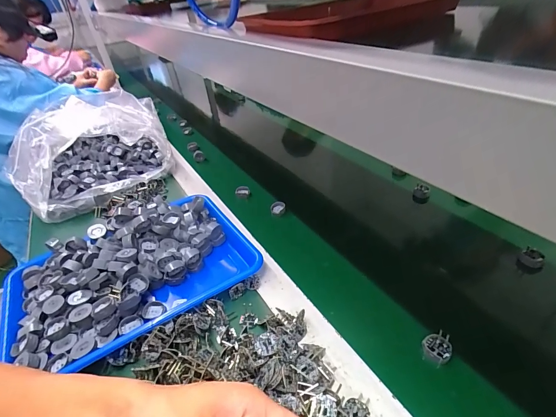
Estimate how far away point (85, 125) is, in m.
0.692
